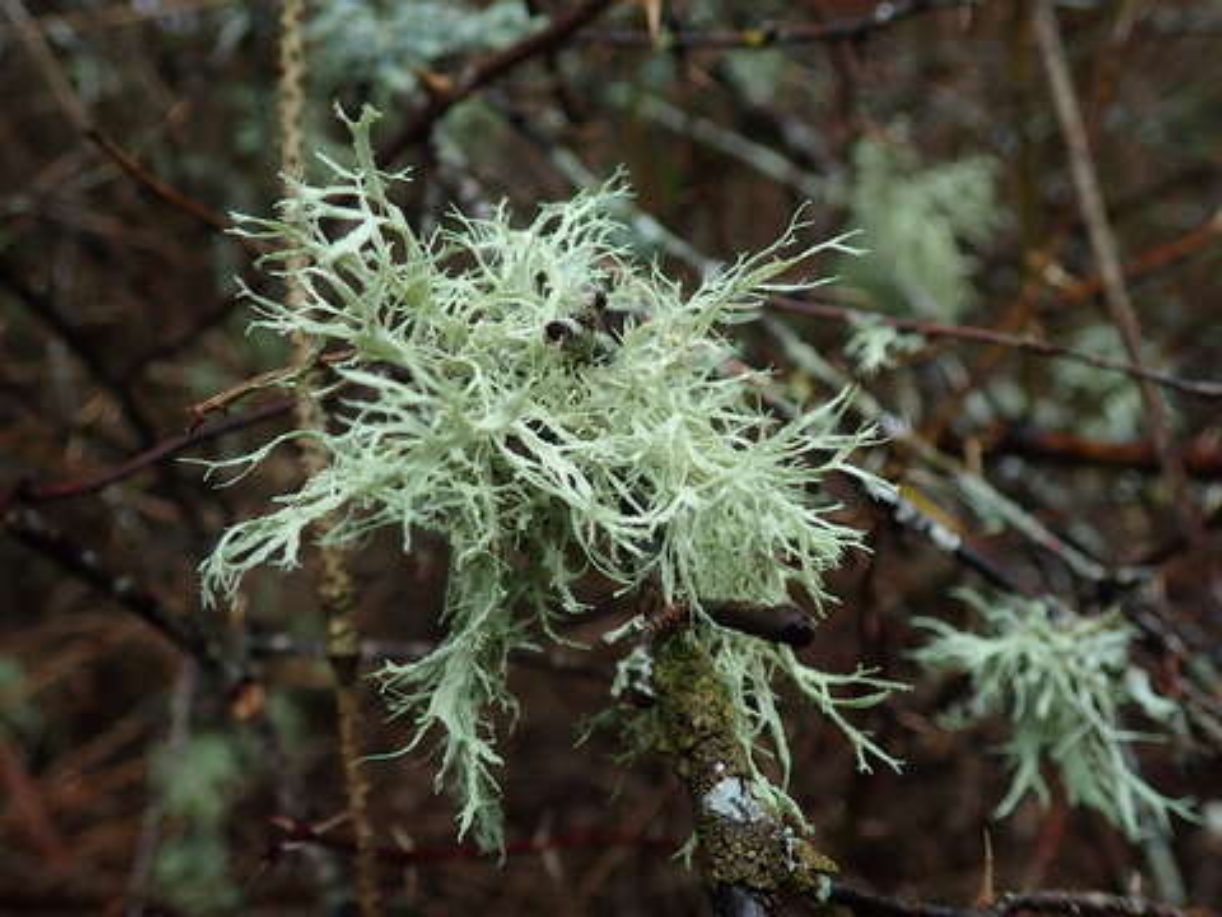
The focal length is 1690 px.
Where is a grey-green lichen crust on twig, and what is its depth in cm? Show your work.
Location: (546, 441)
Endpoints: (245, 227), (882, 691)
Size in the image = √((882 − 245)² + (691 − 227)²) = 788 px
Actual size ≈ 8.0 cm
Distance from the camera = focal length × actual size / size in the image = 1690 × 8.0 / 788 = 17.2 cm
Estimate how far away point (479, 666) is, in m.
0.175
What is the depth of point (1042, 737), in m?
0.235
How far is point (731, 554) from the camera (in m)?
0.172
